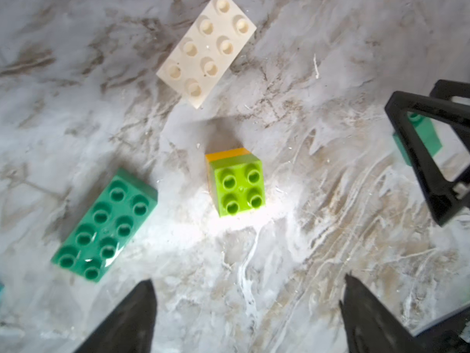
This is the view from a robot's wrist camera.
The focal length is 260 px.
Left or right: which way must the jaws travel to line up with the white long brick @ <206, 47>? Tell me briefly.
It's left for the white long brick @ <206, 47>.

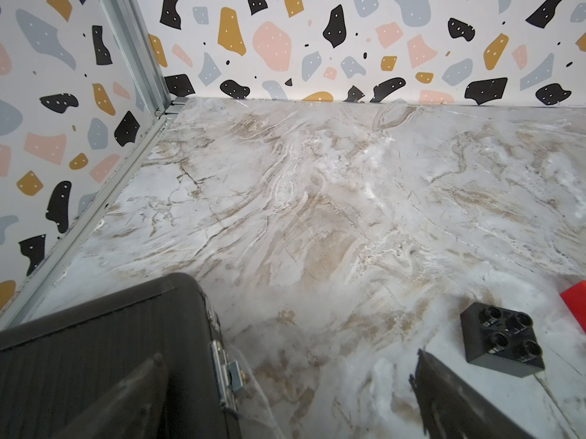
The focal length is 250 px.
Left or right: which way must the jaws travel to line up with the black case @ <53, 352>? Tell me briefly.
It's left for the black case @ <53, 352>.

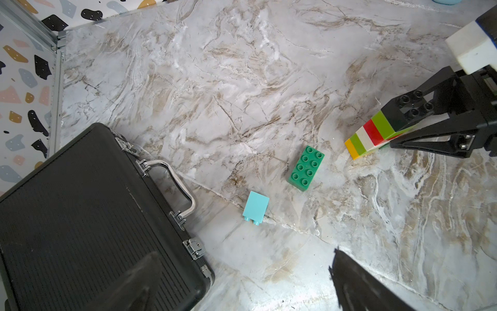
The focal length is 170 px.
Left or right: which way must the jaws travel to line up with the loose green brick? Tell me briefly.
It's right for the loose green brick.

